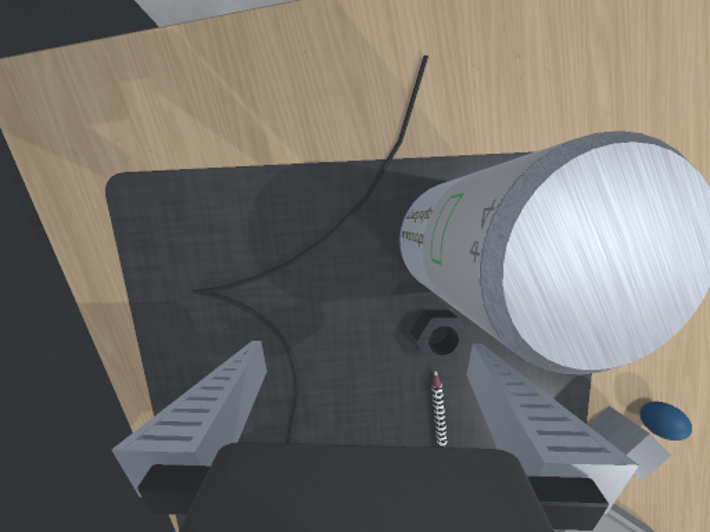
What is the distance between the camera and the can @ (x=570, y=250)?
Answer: Looks like 7.5 centimeters.
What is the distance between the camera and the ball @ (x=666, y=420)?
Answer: Looks like 20.0 centimeters.
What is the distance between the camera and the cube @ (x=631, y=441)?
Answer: Looks like 19.4 centimeters.
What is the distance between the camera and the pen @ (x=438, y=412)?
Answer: Looks like 19.9 centimeters.
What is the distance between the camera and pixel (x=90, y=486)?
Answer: Looks like 98.7 centimeters.
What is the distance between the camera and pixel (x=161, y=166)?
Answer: Looks like 16.4 centimeters.
